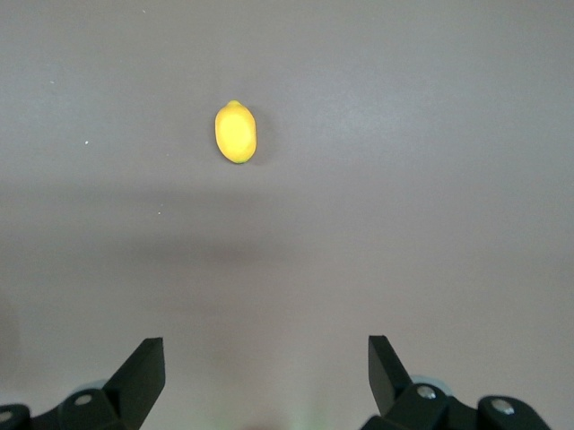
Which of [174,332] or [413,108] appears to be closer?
[413,108]

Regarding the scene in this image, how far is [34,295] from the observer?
1.984 ft

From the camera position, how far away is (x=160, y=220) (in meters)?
0.578

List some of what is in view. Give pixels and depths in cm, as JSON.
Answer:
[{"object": "yellow lemon", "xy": [236, 132], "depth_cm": 49.3}]

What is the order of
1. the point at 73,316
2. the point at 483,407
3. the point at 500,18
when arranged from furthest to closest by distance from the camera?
1. the point at 73,316
2. the point at 500,18
3. the point at 483,407

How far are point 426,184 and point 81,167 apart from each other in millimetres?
563

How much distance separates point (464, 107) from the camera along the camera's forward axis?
0.540m

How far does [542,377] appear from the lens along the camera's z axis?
63.0 centimetres

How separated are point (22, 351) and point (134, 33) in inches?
23.22

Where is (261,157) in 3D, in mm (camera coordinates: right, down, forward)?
(-45, -95, 558)

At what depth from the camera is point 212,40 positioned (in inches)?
20.63

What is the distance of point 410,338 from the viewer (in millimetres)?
617

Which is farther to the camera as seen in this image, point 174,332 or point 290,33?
point 174,332

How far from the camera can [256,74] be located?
0.533 metres

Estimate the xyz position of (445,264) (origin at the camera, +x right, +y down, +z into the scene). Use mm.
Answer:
(266, 83, 590)

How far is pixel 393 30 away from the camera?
1.704 ft

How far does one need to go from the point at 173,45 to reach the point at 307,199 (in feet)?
1.032

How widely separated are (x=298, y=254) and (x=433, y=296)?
24.8 cm
